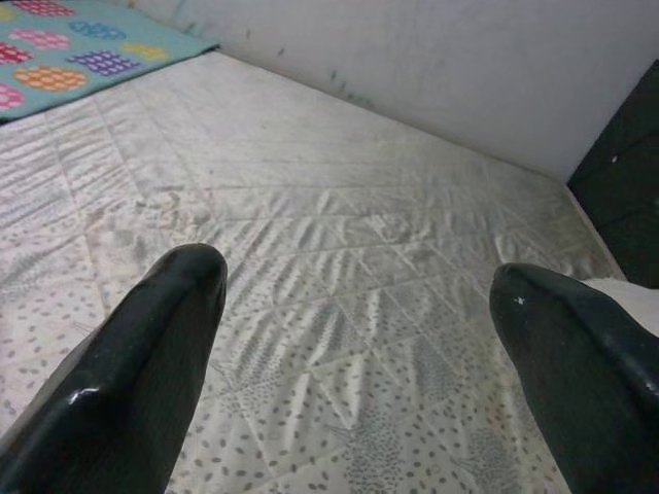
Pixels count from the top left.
**Estimate the distance that separates the surface at (459, 397) and the surface at (99, 251).
[1] 496 millimeters
[2] 298 millimeters
[3] 179 millimeters
[4] 827 millimeters**
[1] 496 millimeters

**Estimate the distance that separates the surface at (418, 477) and the surface at (375, 107).
[1] 1147 millimeters
[2] 420 millimeters
[3] 254 millimeters
[4] 694 millimeters**
[1] 1147 millimeters

**Estimate the distance that separates the surface at (247, 255) and the surface at (50, 102).
[1] 856 millimeters
[2] 524 millimeters**
[2] 524 millimeters

**Now determine: the surface at (375, 107) or the surface at (99, 251), which is farther from the camera?
[1] the surface at (375, 107)
[2] the surface at (99, 251)**
[1] the surface at (375, 107)

**does the camera sit more than 400 millimeters from the surface at (50, 102)
[1] No
[2] Yes**
[2] Yes

**Find the distance between the surface at (418, 477) and the camera.
[1] 1082 millimeters
[2] 271 millimeters
[3] 682 millimeters
[4] 430 millimeters**
[4] 430 millimeters

